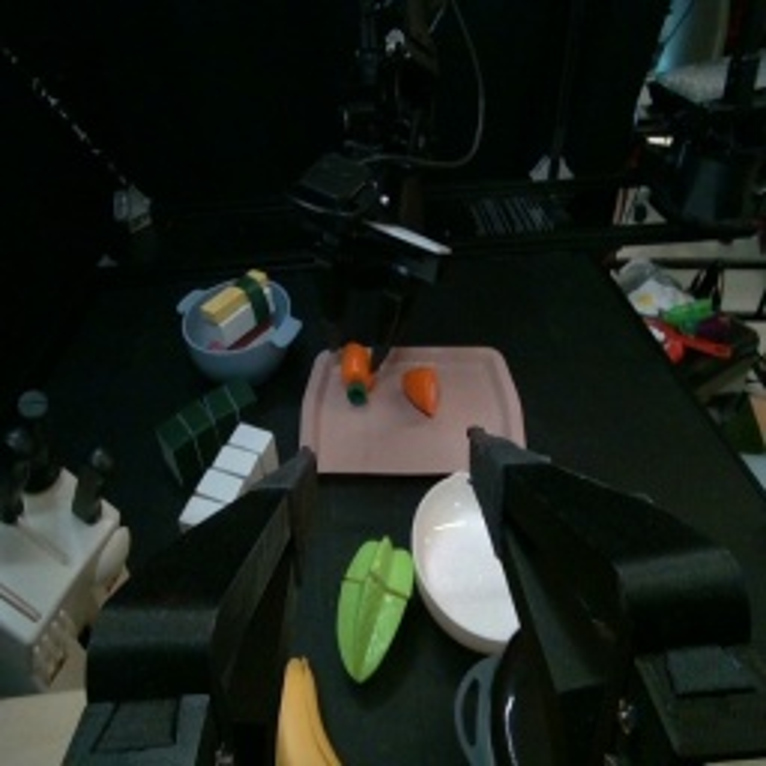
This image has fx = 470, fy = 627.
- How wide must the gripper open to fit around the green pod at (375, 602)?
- I'd say 4.5 cm.
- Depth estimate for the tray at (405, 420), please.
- Around 47.6 cm.
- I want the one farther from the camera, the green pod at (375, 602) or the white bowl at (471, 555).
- The white bowl, it's more distant.
